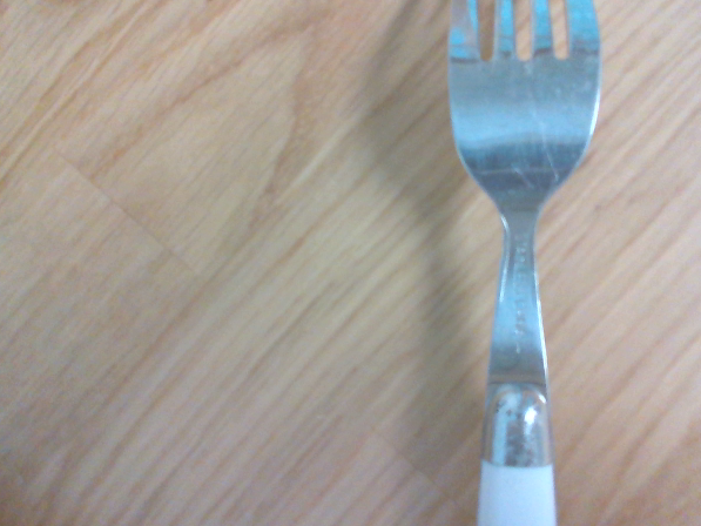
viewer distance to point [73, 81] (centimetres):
16.7
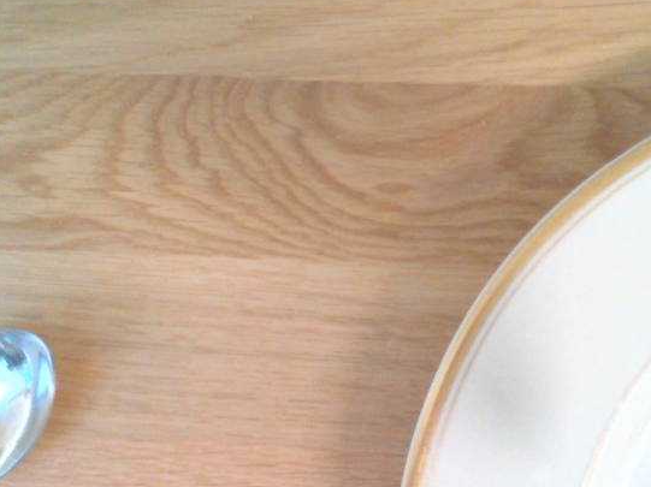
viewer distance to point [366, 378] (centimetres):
19.6
